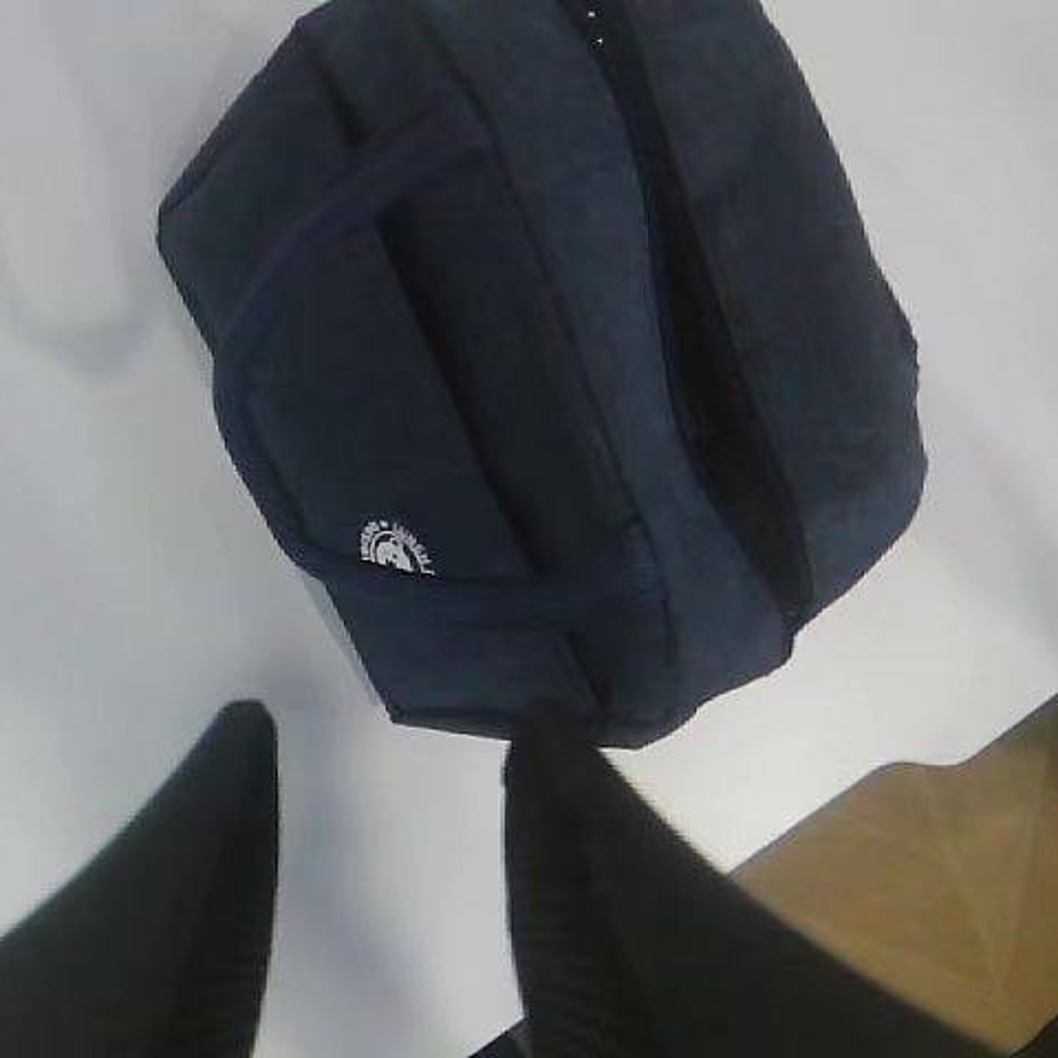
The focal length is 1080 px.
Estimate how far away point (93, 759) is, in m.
0.394
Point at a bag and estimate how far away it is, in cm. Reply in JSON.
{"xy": [543, 307], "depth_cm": 27.1}
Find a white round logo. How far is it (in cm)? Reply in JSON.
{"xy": [386, 545], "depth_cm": 36.1}
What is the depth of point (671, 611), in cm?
27.4
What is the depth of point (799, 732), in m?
0.528
